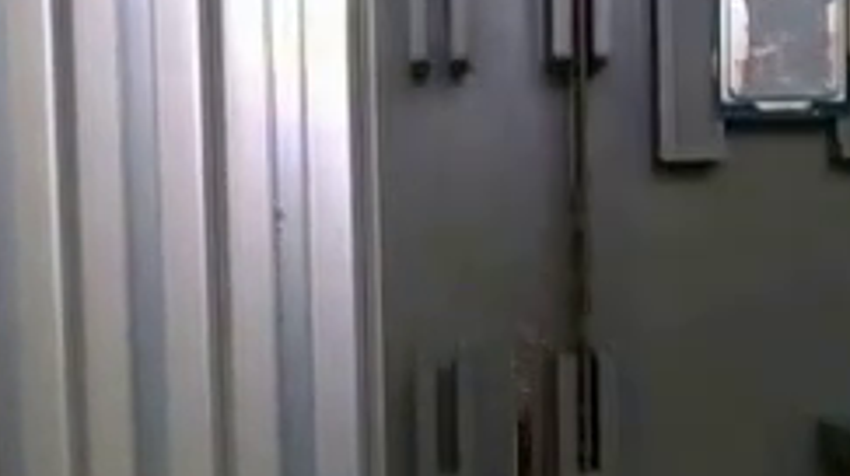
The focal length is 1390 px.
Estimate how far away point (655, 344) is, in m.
0.37
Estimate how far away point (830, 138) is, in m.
0.36
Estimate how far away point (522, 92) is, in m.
0.36
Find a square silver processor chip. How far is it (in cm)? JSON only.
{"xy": [788, 26], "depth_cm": 34.9}
